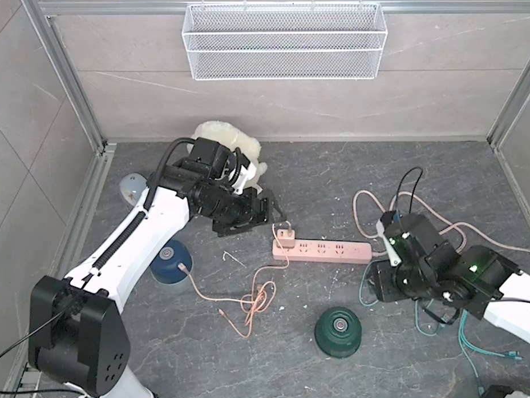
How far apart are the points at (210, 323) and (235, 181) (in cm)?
35.1
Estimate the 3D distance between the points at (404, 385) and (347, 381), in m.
0.111
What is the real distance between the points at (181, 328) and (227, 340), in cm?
10.3
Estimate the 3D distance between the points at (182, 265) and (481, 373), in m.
0.632
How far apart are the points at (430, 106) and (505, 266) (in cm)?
73.8
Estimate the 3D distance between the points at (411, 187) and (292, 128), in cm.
38.4
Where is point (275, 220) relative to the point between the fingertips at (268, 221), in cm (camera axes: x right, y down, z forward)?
1.4, -1.1, -7.5
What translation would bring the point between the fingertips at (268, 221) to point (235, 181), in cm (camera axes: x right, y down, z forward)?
-5.7, -8.2, -9.1
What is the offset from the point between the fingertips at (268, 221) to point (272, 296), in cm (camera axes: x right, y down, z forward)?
0.9, 16.4, 5.5
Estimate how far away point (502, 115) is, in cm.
119.1
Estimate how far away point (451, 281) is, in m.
0.537
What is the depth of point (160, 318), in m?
0.899
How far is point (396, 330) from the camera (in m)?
0.878
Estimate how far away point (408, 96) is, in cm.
115.7
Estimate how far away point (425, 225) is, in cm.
58.9
